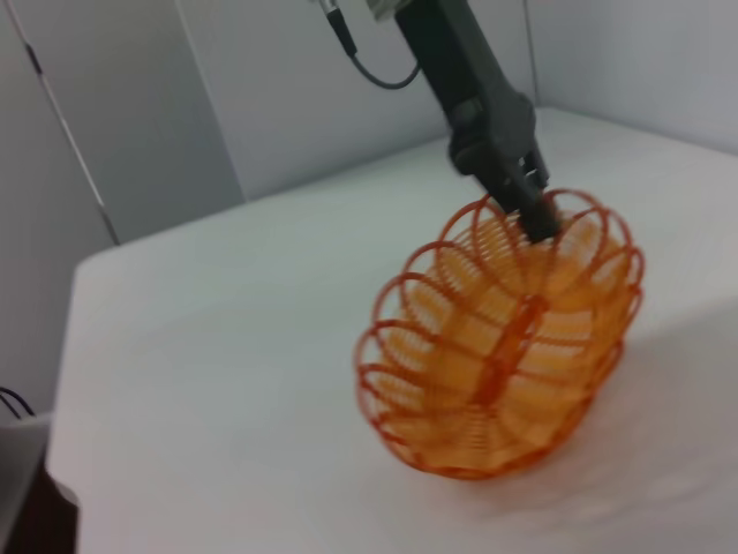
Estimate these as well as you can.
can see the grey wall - yes
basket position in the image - (x=503, y=347)
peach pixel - no peach in view
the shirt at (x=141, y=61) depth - not in frame
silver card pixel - silver card not visible
